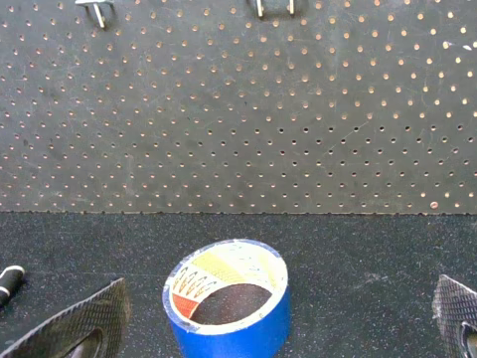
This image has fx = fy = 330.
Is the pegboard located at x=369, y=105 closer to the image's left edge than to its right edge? no
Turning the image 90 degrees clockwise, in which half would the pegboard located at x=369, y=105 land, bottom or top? bottom
